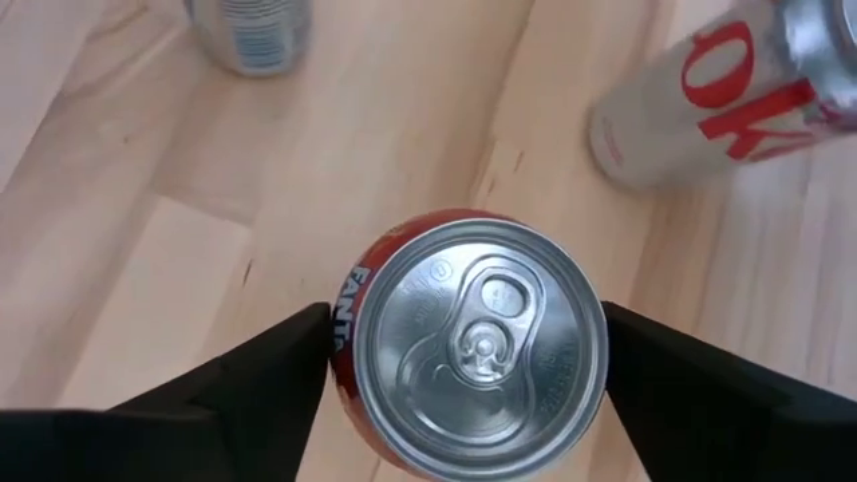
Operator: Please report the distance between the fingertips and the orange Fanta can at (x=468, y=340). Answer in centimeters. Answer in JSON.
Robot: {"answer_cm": 2.2}
